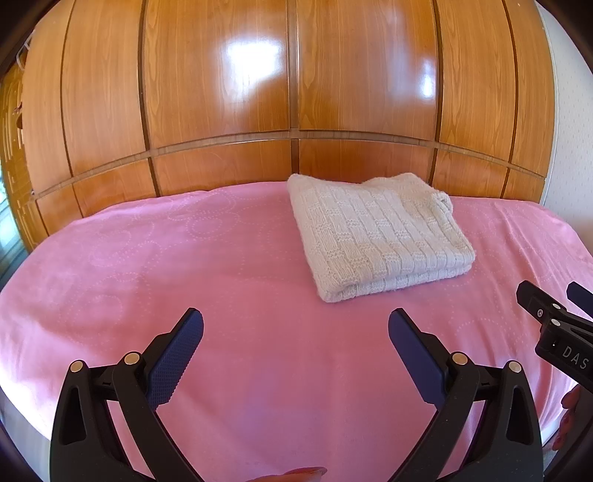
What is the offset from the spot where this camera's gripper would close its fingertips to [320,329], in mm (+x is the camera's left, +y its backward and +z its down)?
(-22, -93, 48)

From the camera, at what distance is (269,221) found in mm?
405

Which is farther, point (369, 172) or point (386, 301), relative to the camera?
point (369, 172)

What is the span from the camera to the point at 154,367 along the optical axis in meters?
0.063

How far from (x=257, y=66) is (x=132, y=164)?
0.431m

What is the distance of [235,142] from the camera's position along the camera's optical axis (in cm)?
51.1

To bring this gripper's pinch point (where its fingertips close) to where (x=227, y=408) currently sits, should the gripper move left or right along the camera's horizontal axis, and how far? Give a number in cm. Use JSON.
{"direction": "left", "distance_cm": 6.0}

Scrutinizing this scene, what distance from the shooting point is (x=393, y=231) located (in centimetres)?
26.3

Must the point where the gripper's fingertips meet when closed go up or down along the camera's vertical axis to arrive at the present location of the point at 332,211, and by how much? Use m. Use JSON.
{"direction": "up", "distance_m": 0.080}

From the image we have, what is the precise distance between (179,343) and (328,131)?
0.549 metres

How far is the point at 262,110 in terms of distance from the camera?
47.2cm

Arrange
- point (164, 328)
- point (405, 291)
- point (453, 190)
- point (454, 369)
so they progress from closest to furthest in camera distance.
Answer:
point (454, 369) → point (164, 328) → point (405, 291) → point (453, 190)

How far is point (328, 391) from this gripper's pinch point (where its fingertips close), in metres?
0.100

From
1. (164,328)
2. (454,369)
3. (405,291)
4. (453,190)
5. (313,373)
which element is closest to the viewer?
(454,369)

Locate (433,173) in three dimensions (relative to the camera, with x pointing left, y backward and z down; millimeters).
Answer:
(-399, -573, -218)

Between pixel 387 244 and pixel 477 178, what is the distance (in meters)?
0.643

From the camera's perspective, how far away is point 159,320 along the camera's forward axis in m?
0.231

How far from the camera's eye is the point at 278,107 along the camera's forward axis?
1.541 ft

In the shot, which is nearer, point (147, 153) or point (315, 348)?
point (315, 348)

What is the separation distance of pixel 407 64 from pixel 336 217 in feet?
1.642

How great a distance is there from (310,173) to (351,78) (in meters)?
0.269

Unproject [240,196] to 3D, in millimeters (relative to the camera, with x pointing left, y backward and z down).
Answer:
(128, -496, -114)

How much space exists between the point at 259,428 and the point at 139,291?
0.804 feet

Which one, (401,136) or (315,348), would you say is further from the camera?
(401,136)

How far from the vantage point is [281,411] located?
156 millimetres

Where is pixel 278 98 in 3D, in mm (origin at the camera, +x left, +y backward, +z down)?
(45, -456, -349)

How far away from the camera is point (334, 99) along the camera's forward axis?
461 mm
